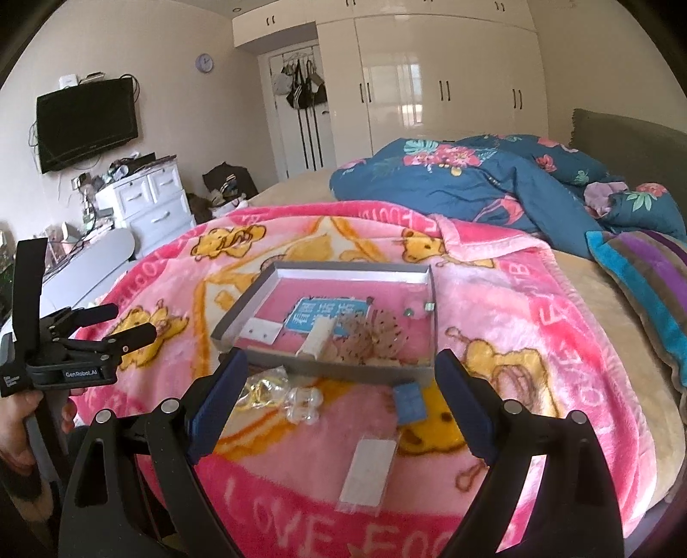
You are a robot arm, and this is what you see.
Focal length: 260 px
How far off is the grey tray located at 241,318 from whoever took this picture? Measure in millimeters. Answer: 410 millimeters
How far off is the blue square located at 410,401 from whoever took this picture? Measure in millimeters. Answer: 246 millimeters
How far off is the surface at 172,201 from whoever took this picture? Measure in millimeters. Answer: 1385 millimeters
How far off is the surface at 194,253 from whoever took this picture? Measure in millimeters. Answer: 647 millimeters
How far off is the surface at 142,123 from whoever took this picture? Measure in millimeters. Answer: 1255 millimeters
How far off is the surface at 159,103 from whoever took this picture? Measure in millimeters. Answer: 1344 millimeters
